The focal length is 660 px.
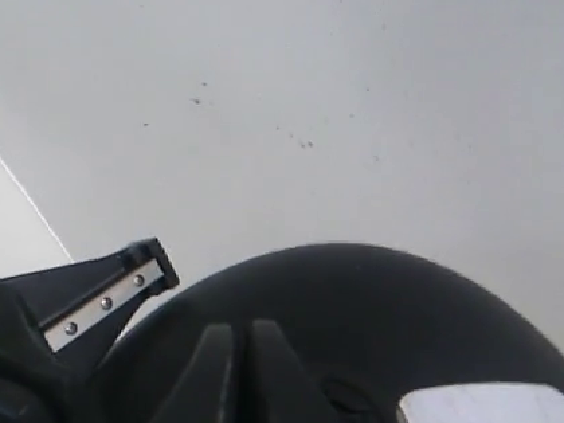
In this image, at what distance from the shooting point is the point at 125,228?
865mm

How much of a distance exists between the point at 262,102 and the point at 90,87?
22.3cm

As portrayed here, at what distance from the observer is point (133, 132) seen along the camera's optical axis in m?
0.76

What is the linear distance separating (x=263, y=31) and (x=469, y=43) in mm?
184

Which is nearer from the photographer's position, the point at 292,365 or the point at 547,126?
the point at 292,365

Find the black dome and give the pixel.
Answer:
(390, 316)

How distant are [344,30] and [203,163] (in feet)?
0.79

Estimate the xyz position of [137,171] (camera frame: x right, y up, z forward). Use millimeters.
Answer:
(-175, 49, 792)

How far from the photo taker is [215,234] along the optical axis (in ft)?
2.60

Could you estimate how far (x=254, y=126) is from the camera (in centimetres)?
67.5

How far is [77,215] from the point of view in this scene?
2.928ft

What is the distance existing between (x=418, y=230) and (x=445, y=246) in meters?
0.03

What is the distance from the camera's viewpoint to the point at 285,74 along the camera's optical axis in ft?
2.05

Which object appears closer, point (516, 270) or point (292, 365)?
point (292, 365)

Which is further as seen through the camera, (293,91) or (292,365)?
(293,91)

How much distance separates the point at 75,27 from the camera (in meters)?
0.70

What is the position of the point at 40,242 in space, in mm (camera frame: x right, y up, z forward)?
(-339, -44, 917)

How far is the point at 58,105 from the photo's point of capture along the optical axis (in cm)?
78.4
